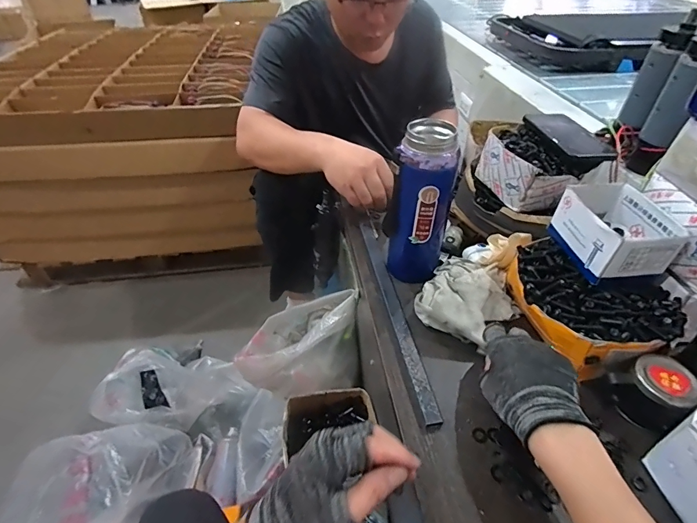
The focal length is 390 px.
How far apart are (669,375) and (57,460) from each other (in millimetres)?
979

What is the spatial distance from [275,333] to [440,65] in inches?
29.90

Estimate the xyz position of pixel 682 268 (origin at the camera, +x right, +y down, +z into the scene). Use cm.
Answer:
(38.3, 0.8, 44.3)

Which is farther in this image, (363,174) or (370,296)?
(363,174)

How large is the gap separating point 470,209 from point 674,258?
0.302 meters

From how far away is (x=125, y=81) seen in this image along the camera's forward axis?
125.8 centimetres

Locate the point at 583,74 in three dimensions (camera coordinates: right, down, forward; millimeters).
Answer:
(689, -548, 1133)

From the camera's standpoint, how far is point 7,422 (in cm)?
114.7

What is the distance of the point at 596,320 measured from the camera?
1.414ft

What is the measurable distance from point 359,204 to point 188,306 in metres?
1.004

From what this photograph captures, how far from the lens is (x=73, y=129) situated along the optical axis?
1114 millimetres

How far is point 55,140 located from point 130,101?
256 millimetres

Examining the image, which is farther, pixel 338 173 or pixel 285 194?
pixel 285 194

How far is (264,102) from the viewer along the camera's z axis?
2.738 ft

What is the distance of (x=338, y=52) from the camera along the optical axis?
0.868 meters

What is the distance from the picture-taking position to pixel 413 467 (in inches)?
12.78

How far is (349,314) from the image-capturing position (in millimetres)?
697

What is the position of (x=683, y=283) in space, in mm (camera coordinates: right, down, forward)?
(390, 26, 451)

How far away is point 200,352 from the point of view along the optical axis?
1.239 m

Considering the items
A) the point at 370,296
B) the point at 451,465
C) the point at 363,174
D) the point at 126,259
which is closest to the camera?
the point at 451,465

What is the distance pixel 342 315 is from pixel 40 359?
1119mm

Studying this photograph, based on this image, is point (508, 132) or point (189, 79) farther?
point (189, 79)

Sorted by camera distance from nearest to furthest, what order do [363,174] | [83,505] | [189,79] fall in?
[363,174] < [83,505] < [189,79]
